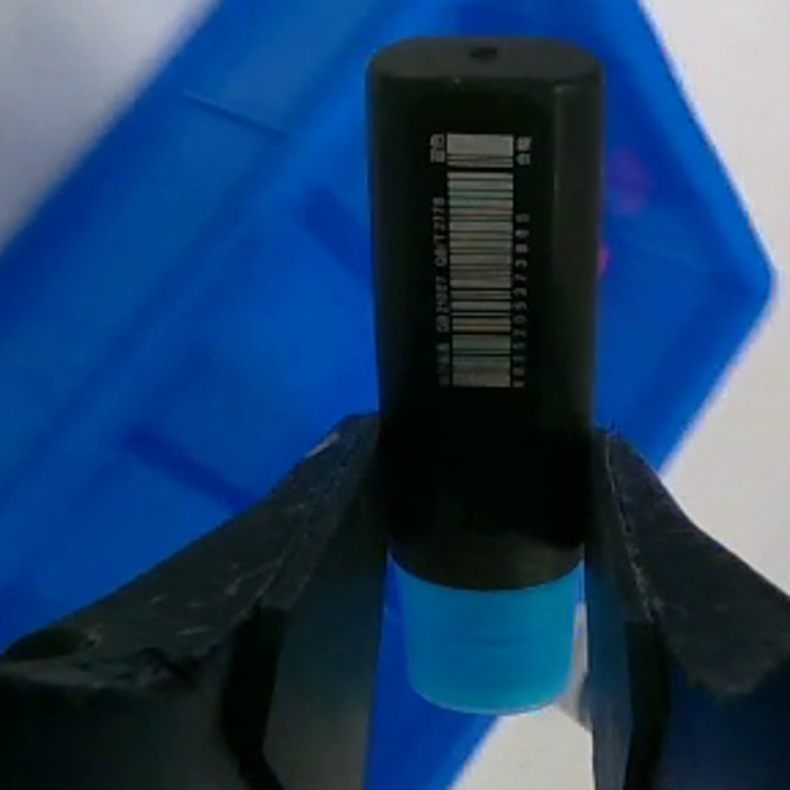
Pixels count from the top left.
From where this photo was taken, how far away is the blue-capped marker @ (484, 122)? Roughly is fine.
0.11 metres.
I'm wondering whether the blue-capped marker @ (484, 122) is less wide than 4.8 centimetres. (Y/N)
Y.
